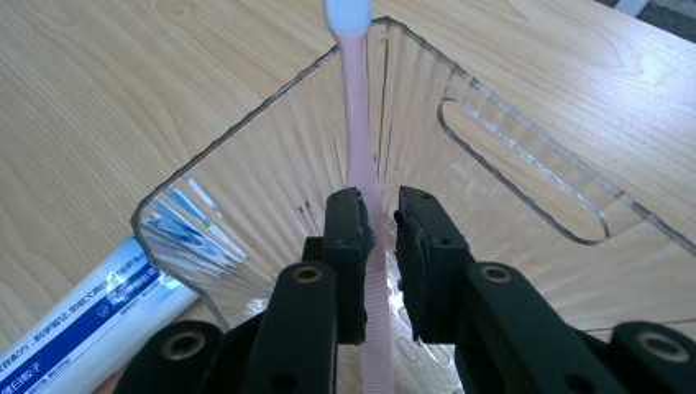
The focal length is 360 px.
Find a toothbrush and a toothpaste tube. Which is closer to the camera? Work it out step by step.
Toothbrush: pixel (348, 30), depth ≈ 8.0 cm
Toothpaste tube: pixel (128, 299), depth ≈ 16.8 cm
Depths: 8.0 < 16.8
Closer to the camera: toothbrush
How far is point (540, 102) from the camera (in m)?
0.224
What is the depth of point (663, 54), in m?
0.231
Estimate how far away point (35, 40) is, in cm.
27.8
